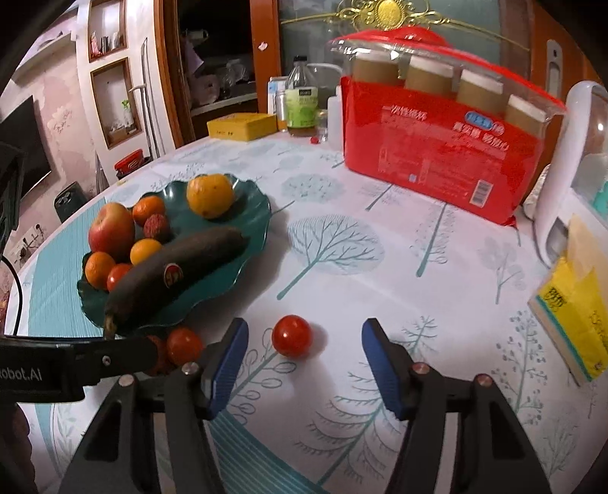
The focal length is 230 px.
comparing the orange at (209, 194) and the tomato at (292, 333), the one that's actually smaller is the tomato.
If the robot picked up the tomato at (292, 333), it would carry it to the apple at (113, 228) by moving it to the left in the frame.
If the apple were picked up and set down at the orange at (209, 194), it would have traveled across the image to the right.
